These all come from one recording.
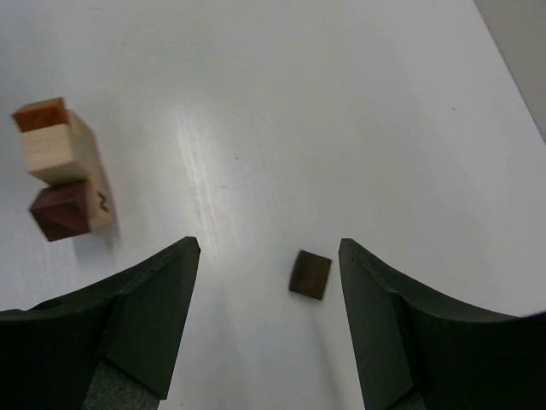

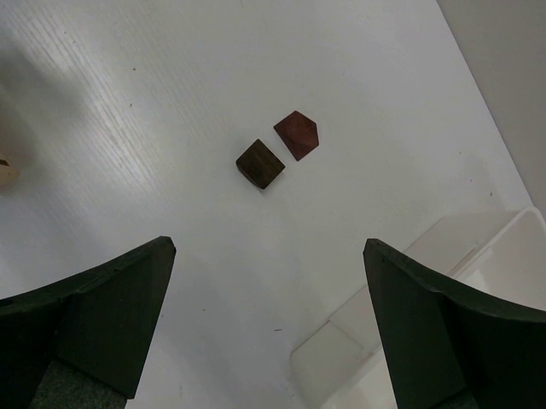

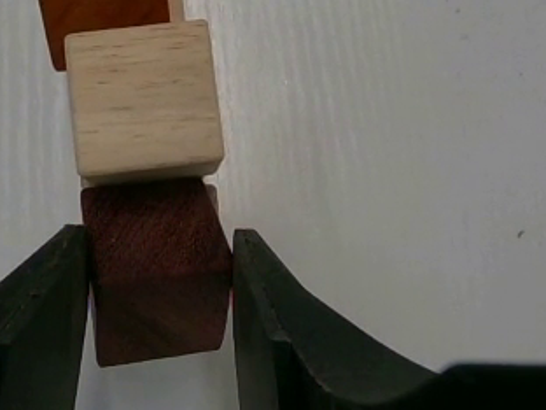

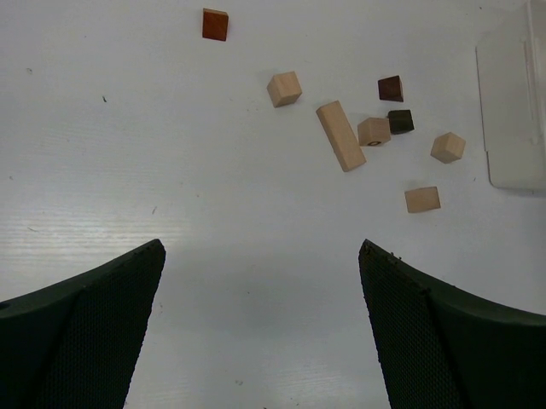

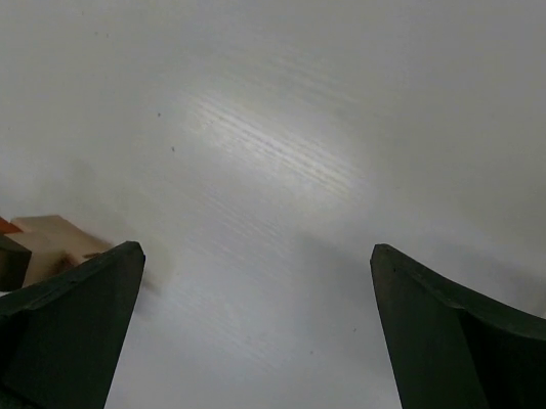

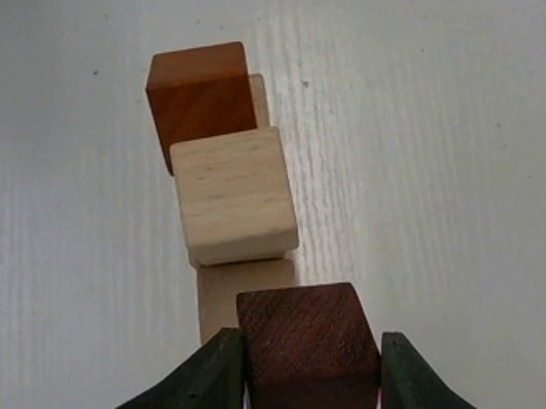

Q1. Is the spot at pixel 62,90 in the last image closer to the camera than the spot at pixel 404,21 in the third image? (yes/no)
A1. No

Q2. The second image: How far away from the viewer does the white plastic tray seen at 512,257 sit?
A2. 35.9 cm

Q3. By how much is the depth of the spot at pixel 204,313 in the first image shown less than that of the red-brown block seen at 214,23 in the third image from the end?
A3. 12.6 cm

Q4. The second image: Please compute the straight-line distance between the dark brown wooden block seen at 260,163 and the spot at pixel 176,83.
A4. 10.1 cm

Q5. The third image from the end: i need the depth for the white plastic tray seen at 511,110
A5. 47.9 cm

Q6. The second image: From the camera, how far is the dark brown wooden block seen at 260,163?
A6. 29.6 cm

